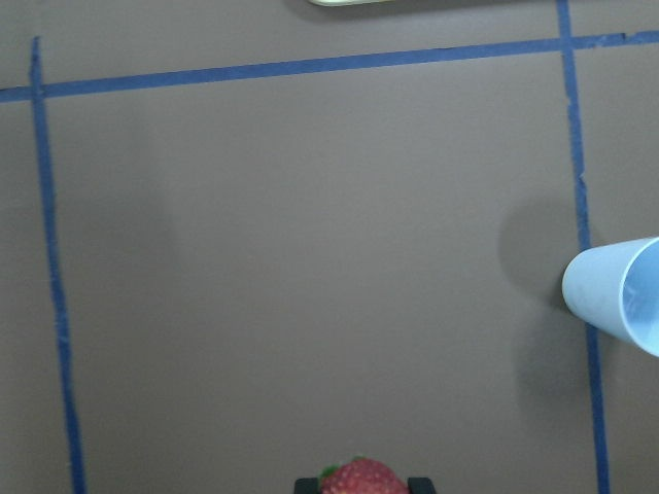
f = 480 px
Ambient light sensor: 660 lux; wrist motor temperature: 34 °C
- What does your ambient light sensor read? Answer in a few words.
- 660 lux
- For this image, determine the depth of the spot at <13, 396>.
- Approx. 13.7 in
- depth of the spot at <92, 80>
- Approx. 13.6 in
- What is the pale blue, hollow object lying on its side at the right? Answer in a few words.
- A pale blue cup
- Estimate how far from the lens the spot at <293, 30> is.
- Approx. 14.0 in
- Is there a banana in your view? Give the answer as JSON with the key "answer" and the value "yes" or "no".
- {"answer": "no"}
- The small red strawberry near <362, 478> is less than 8 in from camera, true?
- Yep
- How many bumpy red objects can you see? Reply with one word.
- One
